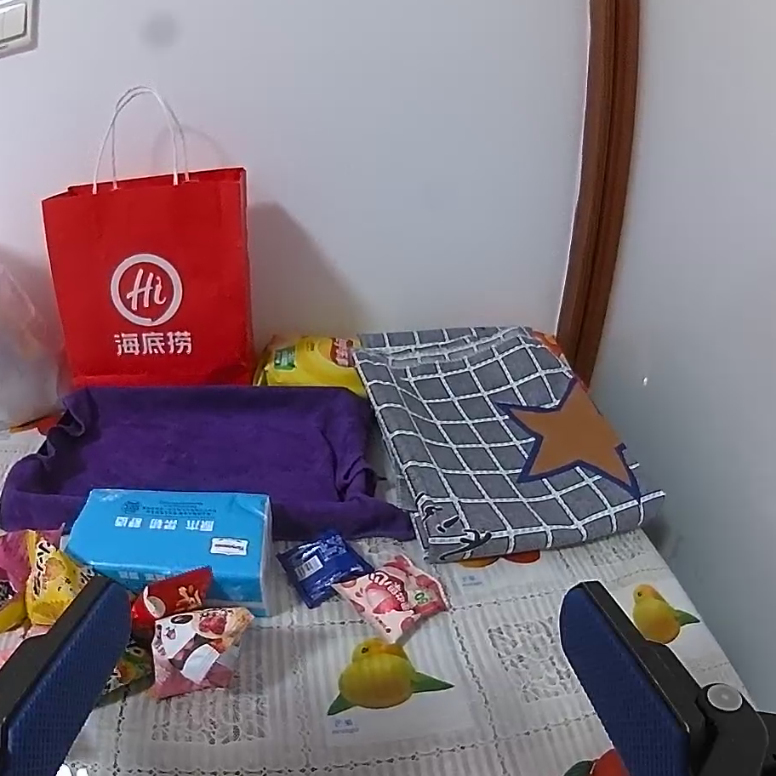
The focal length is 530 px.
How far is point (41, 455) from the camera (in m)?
0.46
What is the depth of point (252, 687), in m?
0.33
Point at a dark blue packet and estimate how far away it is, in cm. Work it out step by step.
Pixel: (328, 560)
Edge pixels: (292, 583), (351, 546)
Size in pixels = sqrt((351 - 292)^2 + (583 - 546)^2) = 70 px
Physical size ≈ 5.5 cm
Distance from the camera = focal length * physical size / size in pixels = 530 * 5.5 / 70 = 41.6 cm
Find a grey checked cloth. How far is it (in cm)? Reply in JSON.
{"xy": [436, 387], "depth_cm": 61.3}
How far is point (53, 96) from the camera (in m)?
0.48
